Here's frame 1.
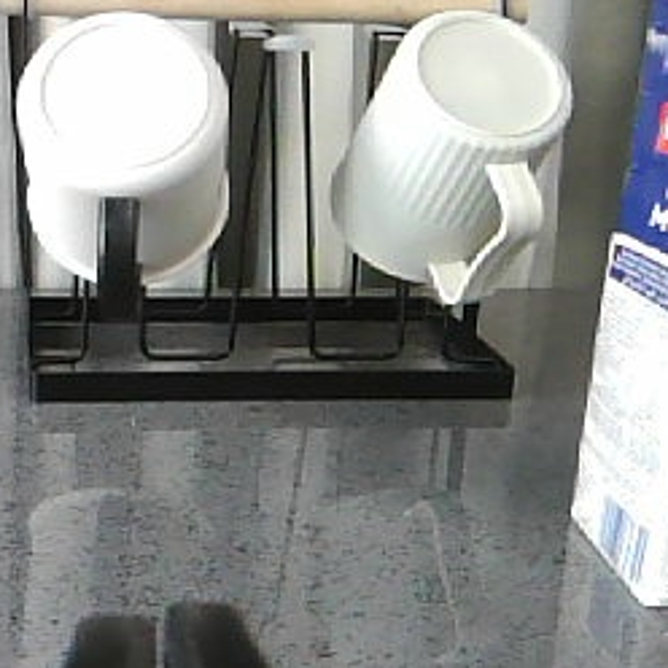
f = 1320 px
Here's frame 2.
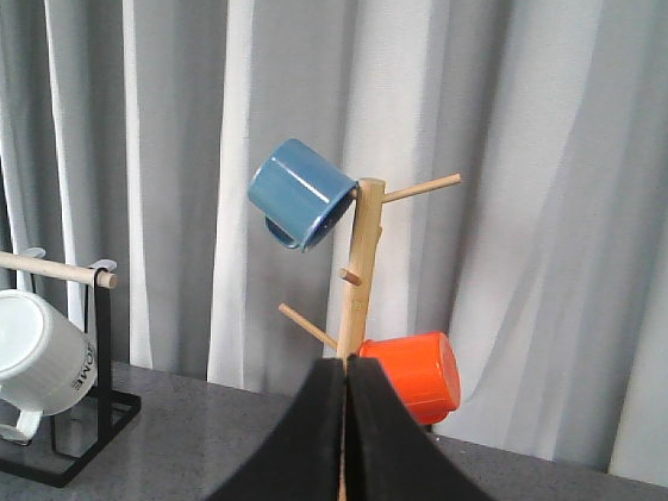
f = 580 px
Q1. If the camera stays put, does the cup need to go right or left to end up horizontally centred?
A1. right

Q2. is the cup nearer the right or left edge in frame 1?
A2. right

